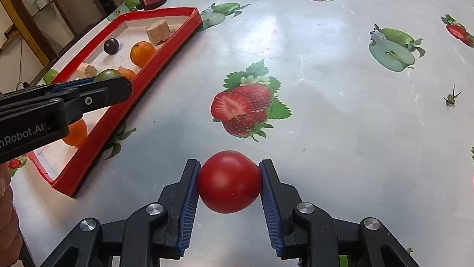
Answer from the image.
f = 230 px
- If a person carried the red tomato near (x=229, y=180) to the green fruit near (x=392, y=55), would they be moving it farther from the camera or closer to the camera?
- Farther
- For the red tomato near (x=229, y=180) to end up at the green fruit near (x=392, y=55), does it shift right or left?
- Right
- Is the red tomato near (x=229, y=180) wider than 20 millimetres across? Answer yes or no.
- Yes
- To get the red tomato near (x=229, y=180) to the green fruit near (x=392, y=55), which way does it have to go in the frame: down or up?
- Up
